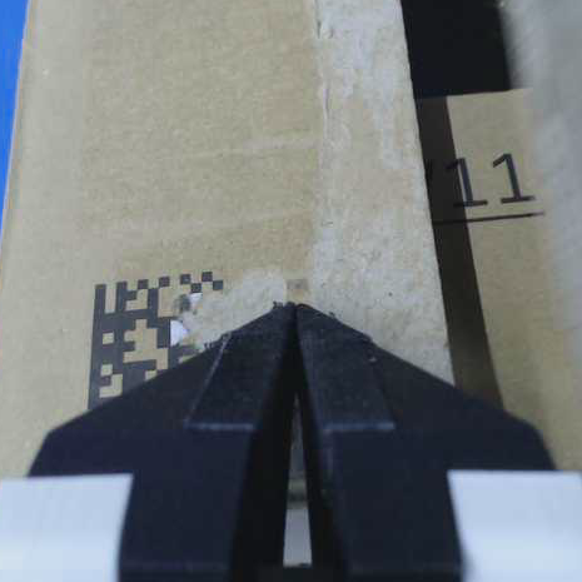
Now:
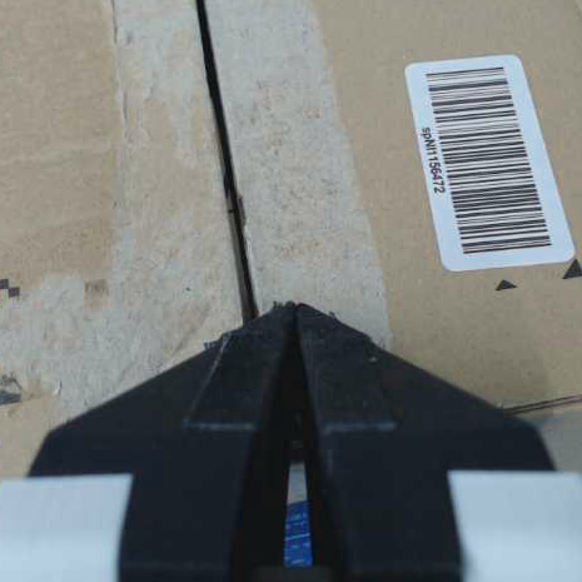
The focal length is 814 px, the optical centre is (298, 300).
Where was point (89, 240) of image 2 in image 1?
[291, 238]
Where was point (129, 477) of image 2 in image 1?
on the gripper
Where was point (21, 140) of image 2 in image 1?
[224, 132]
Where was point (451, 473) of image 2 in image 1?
on the gripper
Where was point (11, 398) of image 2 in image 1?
hidden
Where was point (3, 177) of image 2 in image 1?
[206, 168]
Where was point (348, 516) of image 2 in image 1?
on the gripper
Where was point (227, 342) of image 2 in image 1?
on the gripper
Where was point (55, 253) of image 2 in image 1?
[258, 249]
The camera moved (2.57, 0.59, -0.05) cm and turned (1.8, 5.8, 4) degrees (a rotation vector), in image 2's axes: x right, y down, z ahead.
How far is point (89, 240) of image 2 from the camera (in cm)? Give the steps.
Match in image 1: (291, 238)
Lens distortion: small
With the camera's turn undone = (291, 238) rotated by (-1.8, -5.8, -4) degrees = (205, 267)
Disparity in x = 205 - 89 = 116 px
Pixels from centre = 205 - 298 = -93 px
Depth = (focal length × move right - pixels from centre × move ahead) / disparity = (814 × 2.57 - (-93) × (-0.05)) / 116 = (2091.98 - 4.65) / 116 = 2087.33 / 116 = 18.0 cm
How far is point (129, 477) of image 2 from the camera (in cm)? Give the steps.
Match in image 1: it moves with the camera, so can't triangulate
Depth by eye ≈ 8.6 cm
